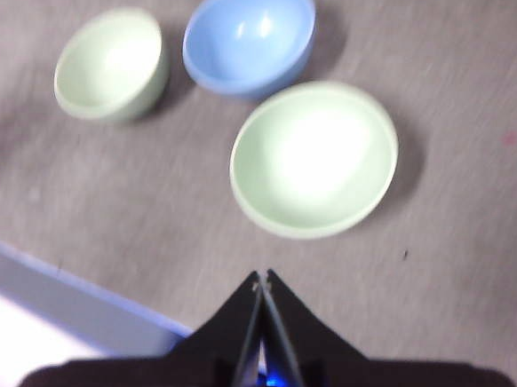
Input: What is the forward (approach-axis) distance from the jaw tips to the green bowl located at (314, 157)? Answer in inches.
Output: around 10.1 in
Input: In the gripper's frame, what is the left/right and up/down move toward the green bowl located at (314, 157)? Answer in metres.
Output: right by 0.050 m and down by 0.025 m
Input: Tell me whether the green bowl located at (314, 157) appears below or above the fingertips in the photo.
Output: above
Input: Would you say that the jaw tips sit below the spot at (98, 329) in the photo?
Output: no
